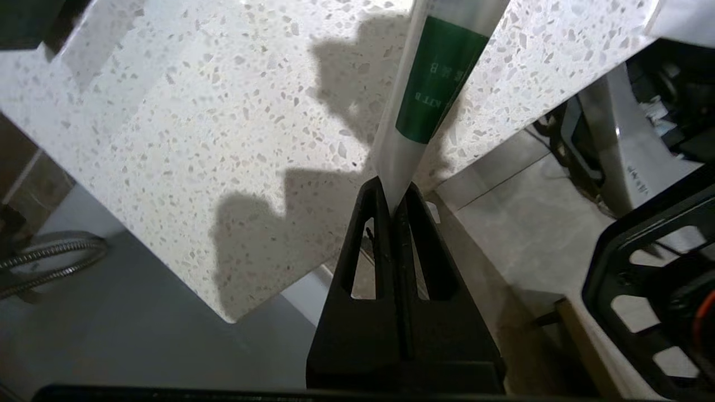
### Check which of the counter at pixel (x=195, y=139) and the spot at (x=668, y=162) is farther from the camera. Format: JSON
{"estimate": "spot at (x=668, y=162)"}

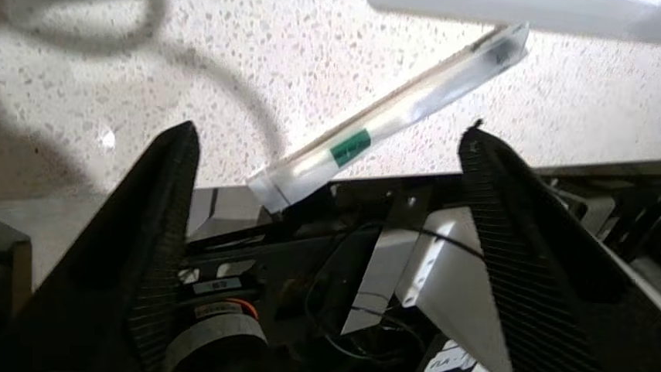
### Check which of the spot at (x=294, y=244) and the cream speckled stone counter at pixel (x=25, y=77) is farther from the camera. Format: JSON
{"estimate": "spot at (x=294, y=244)"}

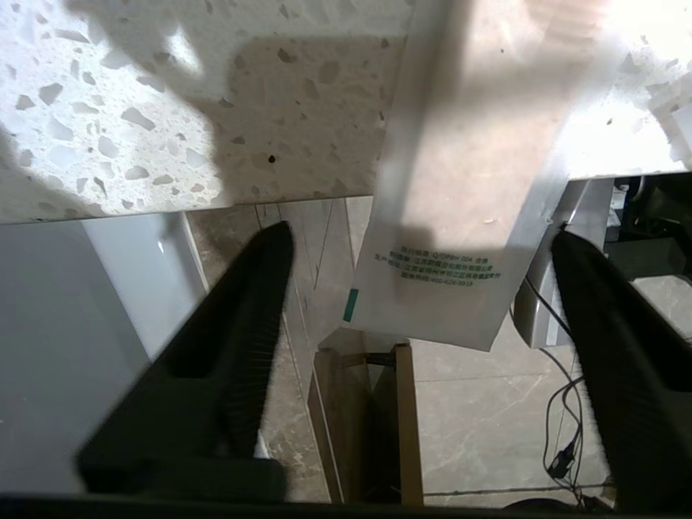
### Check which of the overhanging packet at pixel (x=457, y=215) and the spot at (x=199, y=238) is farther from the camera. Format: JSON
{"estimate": "spot at (x=199, y=238)"}

